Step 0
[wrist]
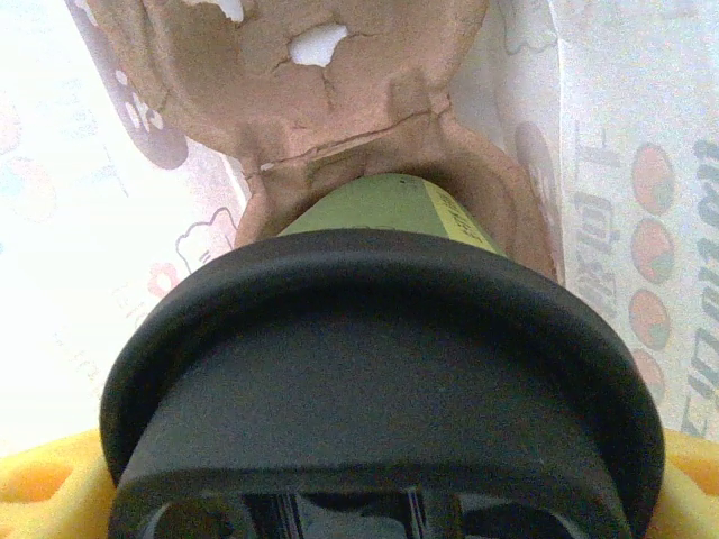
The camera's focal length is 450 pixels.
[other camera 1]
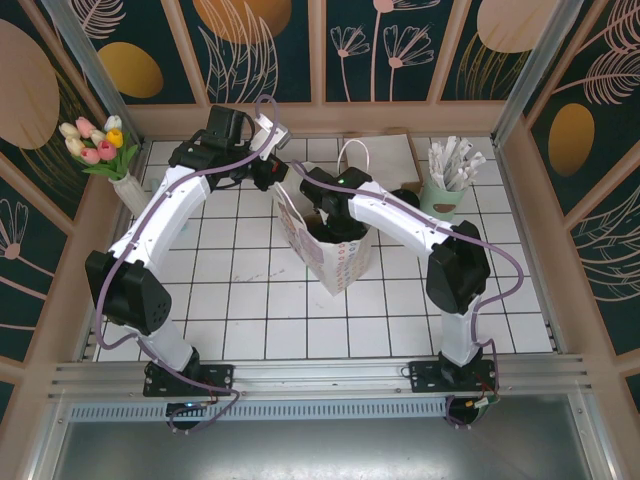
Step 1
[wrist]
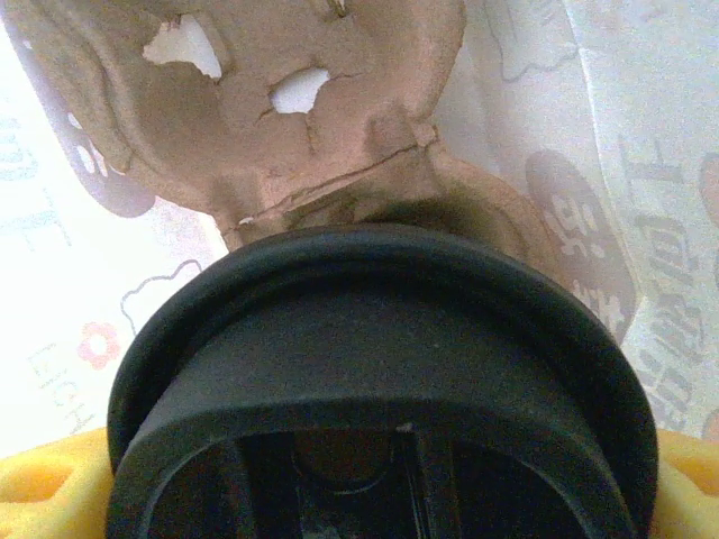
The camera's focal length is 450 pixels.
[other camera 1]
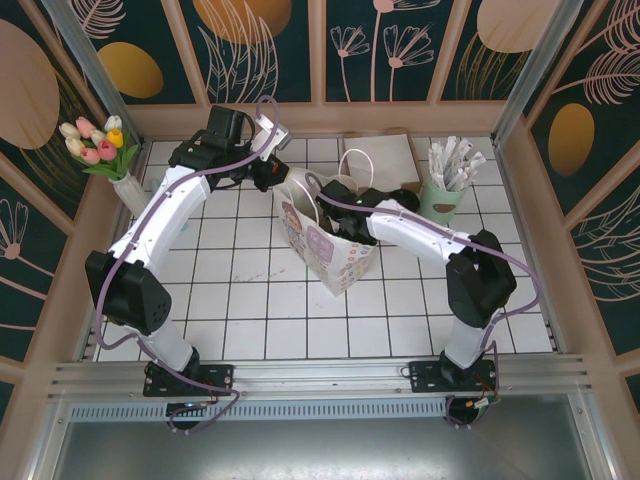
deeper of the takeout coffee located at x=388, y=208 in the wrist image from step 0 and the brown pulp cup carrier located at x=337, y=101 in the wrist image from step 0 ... the brown pulp cup carrier
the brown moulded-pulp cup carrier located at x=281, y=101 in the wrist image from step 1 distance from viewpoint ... 15 centimetres
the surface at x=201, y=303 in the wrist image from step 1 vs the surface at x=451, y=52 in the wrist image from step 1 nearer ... the surface at x=201, y=303 in the wrist image from step 1
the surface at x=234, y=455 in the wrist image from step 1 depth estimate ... 6 centimetres
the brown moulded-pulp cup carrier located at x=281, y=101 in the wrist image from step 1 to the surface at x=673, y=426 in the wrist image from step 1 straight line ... 19 centimetres
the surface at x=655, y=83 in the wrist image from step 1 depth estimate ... 14 centimetres
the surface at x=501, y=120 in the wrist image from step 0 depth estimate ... 17 centimetres
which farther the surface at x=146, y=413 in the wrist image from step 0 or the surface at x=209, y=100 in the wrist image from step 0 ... the surface at x=209, y=100 in the wrist image from step 0
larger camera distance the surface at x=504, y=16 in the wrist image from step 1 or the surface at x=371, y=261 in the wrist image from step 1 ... the surface at x=504, y=16 in the wrist image from step 1
